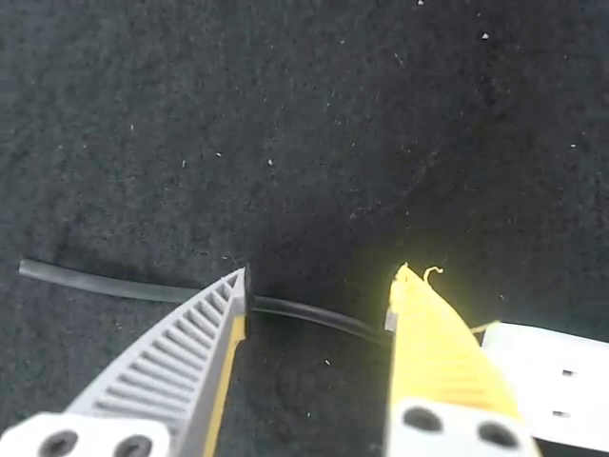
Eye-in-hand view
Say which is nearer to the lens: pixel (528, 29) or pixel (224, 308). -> pixel (224, 308)
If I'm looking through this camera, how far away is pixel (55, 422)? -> approx. 6.8 cm
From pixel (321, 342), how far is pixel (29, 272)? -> approx. 8.9 cm
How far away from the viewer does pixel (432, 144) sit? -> approx. 13.7 cm
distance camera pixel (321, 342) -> approx. 13.5 cm
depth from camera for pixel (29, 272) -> approx. 12.7 cm
